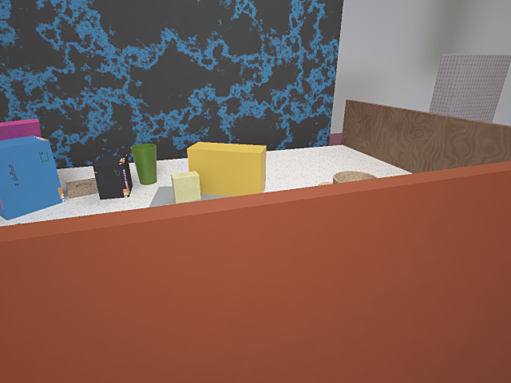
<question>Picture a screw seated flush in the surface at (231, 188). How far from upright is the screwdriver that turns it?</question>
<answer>90°</answer>
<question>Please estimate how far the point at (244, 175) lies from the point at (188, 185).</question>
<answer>14.0 cm</answer>
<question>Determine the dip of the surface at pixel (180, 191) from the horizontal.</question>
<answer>90°</answer>
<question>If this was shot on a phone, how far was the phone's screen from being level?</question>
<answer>67°</answer>
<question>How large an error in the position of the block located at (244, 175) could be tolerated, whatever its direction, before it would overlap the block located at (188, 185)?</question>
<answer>0.8 cm</answer>
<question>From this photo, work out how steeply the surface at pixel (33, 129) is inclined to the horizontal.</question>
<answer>73°</answer>
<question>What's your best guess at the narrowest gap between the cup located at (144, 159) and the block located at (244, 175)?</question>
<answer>12.0 cm</answer>
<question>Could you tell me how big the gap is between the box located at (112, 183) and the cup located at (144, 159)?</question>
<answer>1.5 cm</answer>
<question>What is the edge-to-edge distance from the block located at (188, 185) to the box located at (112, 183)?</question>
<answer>11.7 cm</answer>
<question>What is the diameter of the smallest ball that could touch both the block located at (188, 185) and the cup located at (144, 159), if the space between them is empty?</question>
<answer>12.8 cm</answer>
